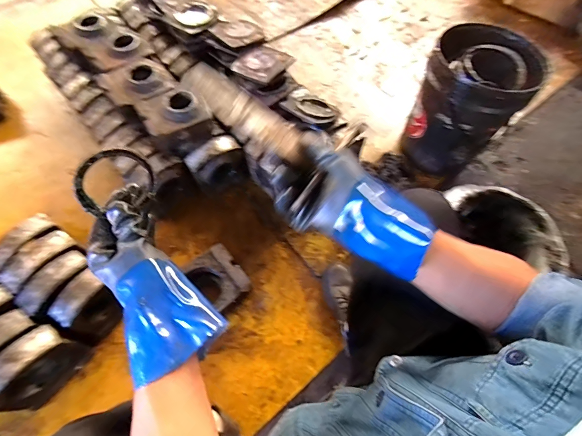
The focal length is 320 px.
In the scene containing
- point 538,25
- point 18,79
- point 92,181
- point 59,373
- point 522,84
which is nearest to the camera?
point 59,373

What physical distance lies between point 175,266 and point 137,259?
0.145 feet

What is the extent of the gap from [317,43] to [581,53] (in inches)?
58.56

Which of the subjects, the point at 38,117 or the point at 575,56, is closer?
the point at 38,117

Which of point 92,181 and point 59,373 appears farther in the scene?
point 92,181

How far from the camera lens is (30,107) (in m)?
1.271

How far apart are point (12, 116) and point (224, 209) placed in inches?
36.45

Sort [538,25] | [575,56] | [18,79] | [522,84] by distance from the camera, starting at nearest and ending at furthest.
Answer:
[522,84], [18,79], [575,56], [538,25]

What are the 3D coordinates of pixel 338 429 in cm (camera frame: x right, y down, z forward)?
(5.8, 26.0, 38.8)

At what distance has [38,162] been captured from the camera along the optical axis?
3.614 feet

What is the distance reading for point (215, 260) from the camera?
2.907 ft

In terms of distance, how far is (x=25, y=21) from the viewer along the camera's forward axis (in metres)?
1.584

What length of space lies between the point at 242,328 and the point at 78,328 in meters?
0.396

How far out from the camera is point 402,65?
149.5 cm

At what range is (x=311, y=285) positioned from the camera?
947mm

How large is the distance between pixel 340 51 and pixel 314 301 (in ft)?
3.851

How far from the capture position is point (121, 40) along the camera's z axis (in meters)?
1.034

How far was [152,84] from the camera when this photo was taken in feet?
3.101

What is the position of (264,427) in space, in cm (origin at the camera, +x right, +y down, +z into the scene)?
(-6.5, 51.1, 76.8)

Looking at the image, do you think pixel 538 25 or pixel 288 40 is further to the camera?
pixel 538 25

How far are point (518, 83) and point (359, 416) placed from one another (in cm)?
102.0

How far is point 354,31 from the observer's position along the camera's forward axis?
61.30 inches

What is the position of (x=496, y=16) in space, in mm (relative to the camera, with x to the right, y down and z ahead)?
(1304, -1277, 2000)
